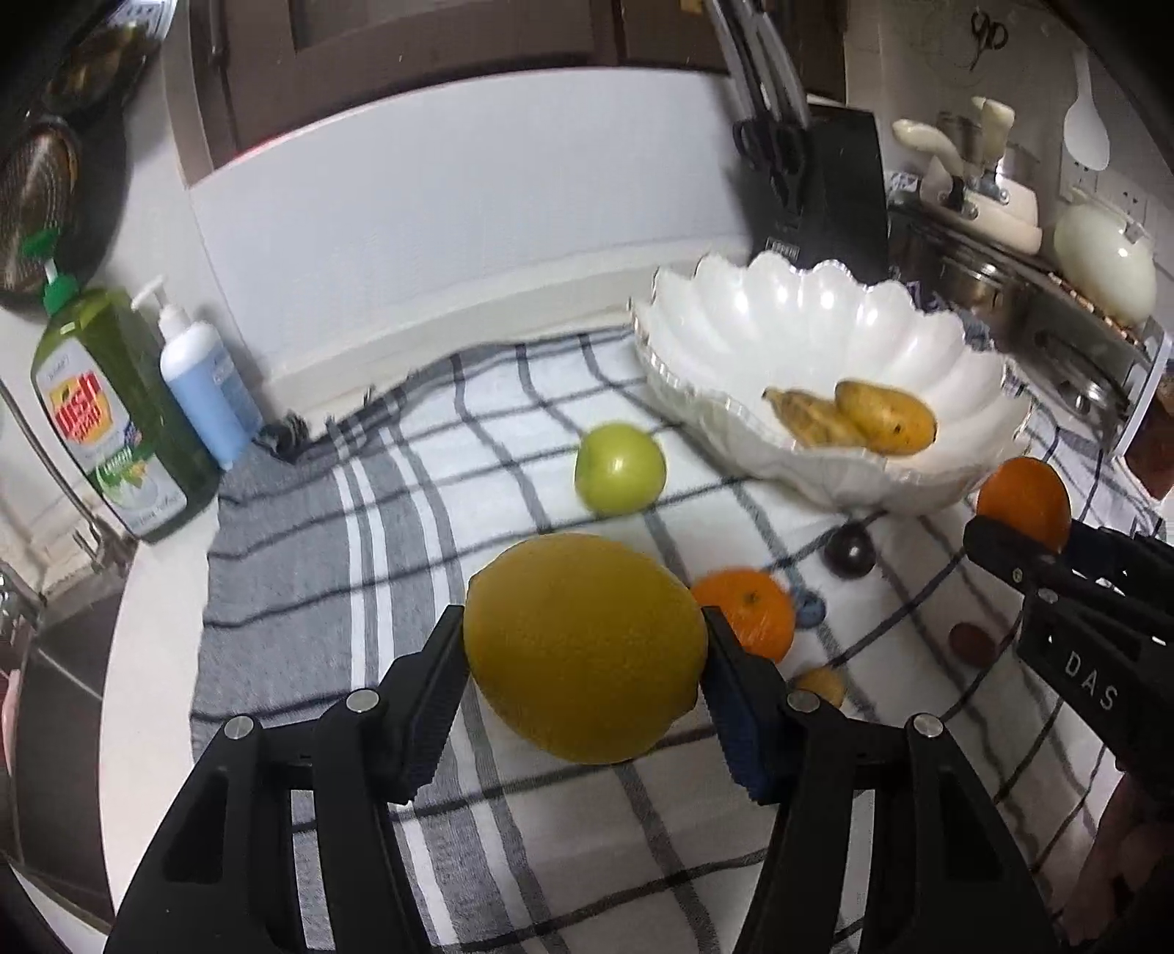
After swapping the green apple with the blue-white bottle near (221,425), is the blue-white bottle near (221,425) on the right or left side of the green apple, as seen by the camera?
right
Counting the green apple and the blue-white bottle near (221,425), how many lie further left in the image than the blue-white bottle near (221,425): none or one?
none
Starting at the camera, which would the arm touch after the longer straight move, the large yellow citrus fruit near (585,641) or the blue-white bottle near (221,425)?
the blue-white bottle
